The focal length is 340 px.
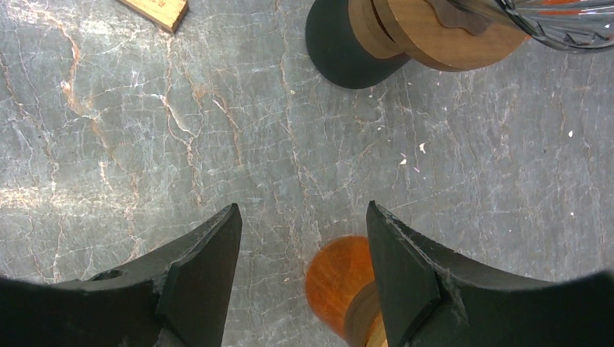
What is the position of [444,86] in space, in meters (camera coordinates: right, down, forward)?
(0.138, -0.087, 0.334)

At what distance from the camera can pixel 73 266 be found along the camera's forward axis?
10.15 inches

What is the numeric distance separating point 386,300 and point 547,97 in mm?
380

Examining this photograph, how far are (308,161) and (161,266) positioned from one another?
8.97 inches

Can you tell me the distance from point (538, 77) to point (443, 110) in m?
0.129

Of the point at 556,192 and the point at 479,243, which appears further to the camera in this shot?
the point at 556,192

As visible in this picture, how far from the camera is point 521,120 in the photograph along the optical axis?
36.7cm

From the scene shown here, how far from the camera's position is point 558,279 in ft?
1.357

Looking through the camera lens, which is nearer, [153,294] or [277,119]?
[153,294]

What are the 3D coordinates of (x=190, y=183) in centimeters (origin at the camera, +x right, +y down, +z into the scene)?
(-9.5, 0.8, 27.6)

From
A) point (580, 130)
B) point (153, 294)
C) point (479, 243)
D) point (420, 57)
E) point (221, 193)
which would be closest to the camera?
point (153, 294)

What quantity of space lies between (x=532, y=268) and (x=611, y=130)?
0.644ft

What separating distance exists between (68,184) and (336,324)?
0.231 metres

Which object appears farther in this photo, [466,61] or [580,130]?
[580,130]

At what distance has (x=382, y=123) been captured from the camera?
319 millimetres

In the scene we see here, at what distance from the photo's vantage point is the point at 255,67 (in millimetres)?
280

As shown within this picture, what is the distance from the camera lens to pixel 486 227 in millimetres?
371

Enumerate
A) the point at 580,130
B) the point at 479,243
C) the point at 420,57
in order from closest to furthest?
1. the point at 420,57
2. the point at 479,243
3. the point at 580,130

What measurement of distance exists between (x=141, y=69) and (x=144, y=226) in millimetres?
123

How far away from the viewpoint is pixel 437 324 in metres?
0.070

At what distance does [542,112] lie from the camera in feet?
1.229

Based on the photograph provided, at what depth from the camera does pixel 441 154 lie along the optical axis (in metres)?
0.342

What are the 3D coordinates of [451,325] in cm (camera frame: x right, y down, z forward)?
(2.7, 2.9, 6.3)
